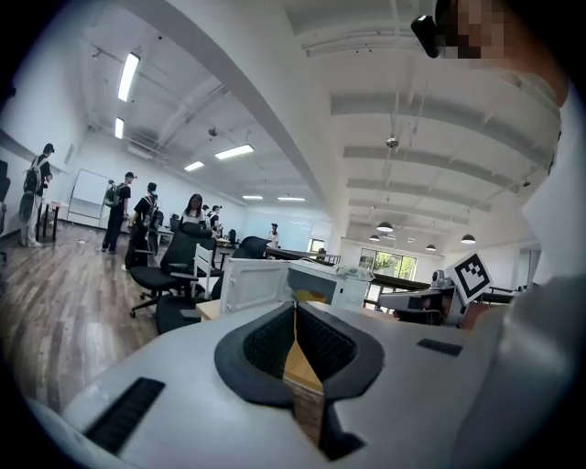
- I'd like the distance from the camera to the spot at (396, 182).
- about 377.9 centimetres
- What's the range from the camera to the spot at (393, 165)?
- about 307.2 centimetres
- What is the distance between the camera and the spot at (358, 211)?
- about 557.2 centimetres
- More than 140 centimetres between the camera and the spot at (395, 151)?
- yes
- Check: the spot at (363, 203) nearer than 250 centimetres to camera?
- no
